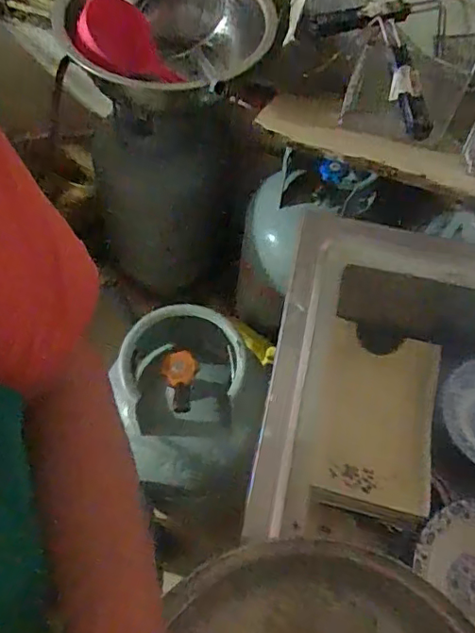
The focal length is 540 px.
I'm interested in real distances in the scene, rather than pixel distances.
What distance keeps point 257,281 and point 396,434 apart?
539mm

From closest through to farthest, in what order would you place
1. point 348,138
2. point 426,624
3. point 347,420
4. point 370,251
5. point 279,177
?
point 426,624 < point 370,251 < point 347,420 < point 348,138 < point 279,177

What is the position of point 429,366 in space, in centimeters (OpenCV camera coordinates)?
(31.0, 8.1, 87.8)

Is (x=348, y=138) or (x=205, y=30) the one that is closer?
(x=348, y=138)

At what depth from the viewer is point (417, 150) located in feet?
3.10

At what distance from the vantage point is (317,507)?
31.17 inches

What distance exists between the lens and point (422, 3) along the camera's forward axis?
0.94 metres

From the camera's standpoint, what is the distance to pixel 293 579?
539mm

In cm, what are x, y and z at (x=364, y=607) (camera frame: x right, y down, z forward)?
(12.2, 28.0, 52.5)

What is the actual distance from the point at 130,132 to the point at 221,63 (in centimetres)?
23.8

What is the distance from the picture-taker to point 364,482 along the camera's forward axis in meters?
0.80

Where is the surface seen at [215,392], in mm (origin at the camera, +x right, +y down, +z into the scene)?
(-36, 126, 892)

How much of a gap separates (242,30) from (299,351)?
681 mm

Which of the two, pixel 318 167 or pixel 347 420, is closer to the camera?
pixel 347 420

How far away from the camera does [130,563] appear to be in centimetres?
35.5

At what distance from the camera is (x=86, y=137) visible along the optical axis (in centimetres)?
148.6

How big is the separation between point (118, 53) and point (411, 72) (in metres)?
0.56

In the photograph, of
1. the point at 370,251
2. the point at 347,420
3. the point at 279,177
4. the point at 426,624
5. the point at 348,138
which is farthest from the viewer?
the point at 279,177

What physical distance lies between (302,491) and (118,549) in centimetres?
48.6

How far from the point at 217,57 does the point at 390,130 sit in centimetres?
41.2

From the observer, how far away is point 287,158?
3.358 feet

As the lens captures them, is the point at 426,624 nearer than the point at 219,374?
Yes

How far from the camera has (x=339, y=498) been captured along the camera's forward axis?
2.597ft
